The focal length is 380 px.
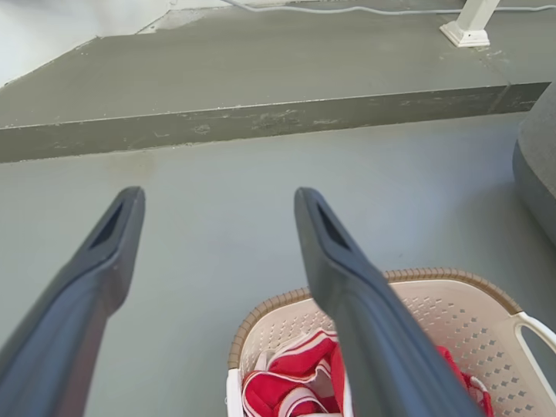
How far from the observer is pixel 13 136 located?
1.748 ft

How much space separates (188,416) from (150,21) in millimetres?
719

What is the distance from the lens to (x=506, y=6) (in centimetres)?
90.9

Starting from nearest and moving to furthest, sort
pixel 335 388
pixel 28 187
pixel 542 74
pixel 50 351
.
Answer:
pixel 50 351 < pixel 335 388 < pixel 28 187 < pixel 542 74

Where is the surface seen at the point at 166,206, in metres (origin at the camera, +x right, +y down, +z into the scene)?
(-0.173, -0.003, 0.569)

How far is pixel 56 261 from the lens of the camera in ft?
1.61

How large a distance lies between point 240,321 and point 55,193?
35.4 cm

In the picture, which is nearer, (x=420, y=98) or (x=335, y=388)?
(x=335, y=388)

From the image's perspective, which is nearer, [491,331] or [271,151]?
[491,331]

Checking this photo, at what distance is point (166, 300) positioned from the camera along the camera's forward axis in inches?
19.22

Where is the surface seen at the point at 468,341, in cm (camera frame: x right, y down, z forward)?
(19.5, 13.7, 43.7)

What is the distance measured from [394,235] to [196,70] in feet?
1.41

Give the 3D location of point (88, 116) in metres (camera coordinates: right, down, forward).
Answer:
(-0.303, -0.149, 0.553)

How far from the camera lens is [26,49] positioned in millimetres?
568

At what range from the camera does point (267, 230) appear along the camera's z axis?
571 millimetres

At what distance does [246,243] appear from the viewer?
552mm

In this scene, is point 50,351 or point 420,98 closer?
point 50,351

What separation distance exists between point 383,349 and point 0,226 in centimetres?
61.8

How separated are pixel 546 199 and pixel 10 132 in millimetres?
784

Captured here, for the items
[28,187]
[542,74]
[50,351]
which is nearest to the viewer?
[50,351]

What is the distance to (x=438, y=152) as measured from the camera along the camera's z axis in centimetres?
70.7

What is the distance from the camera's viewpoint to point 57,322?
0.06 meters

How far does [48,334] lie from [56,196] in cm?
58.2
